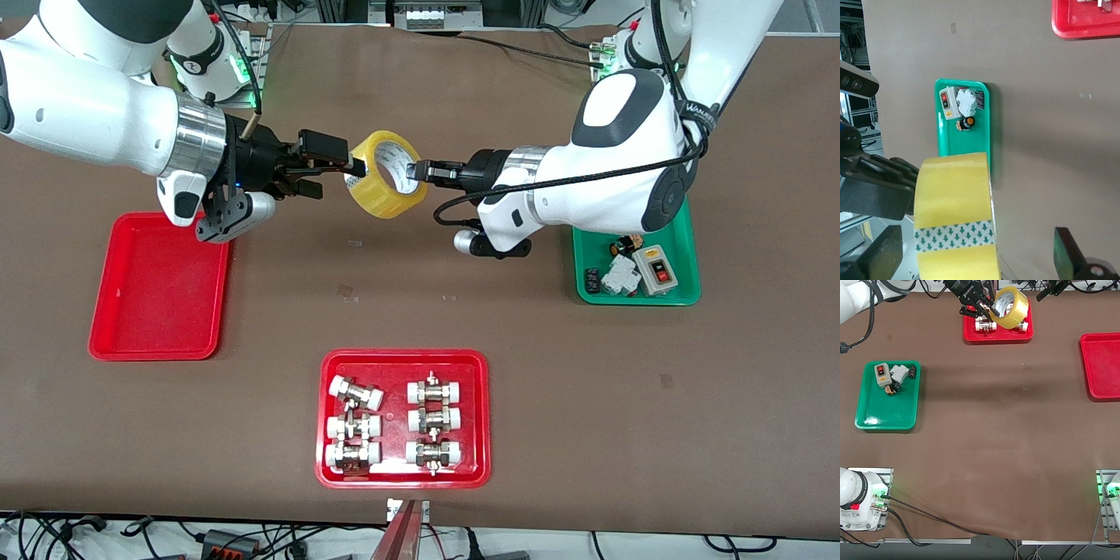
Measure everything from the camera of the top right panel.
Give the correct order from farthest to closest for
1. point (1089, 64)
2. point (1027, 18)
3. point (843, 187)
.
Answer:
point (1027, 18), point (1089, 64), point (843, 187)

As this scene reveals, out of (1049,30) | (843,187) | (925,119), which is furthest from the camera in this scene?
(925,119)

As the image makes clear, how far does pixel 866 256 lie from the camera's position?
0.393 feet

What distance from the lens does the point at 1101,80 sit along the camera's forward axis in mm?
513

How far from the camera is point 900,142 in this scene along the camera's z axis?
1303mm

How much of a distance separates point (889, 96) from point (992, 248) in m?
1.22

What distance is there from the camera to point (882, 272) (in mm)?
129

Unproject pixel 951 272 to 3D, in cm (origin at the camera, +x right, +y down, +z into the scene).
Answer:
(-1.8, 8.5, 16.7)

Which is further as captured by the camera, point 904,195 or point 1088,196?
point 1088,196

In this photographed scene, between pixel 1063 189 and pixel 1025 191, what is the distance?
0.13 meters

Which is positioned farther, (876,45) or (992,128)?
(876,45)

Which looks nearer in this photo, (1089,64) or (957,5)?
(1089,64)

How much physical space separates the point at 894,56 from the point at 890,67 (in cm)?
7.5

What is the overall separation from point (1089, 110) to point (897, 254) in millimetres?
505

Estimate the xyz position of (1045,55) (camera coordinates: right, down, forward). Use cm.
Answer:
(15.3, -19.8, 59.5)

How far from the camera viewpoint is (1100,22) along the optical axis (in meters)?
0.49

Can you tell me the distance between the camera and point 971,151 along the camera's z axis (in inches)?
34.39

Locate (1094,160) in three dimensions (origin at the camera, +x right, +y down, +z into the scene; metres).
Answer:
(0.257, 0.046, 0.562)

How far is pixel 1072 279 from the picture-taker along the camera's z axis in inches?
3.94

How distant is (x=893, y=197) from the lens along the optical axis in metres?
0.26

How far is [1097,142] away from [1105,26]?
23.6 centimetres

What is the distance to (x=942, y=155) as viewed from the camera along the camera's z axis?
975mm

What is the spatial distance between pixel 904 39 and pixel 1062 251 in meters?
1.09
